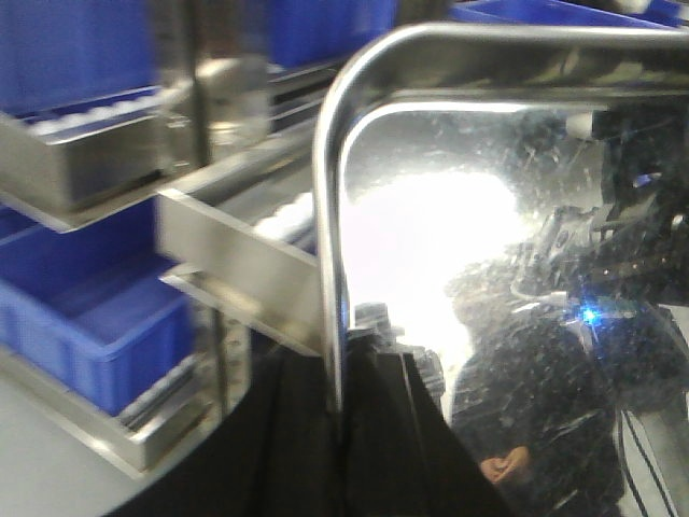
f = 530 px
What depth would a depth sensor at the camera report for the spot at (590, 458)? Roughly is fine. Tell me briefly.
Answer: From where the picture was taken, the spot at (590, 458) is about 19 cm away.
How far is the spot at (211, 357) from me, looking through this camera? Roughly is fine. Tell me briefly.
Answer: The range from the camera to the spot at (211, 357) is 69 cm.
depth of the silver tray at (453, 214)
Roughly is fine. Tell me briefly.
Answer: Measured from the camera, the silver tray at (453, 214) is 18 cm away.
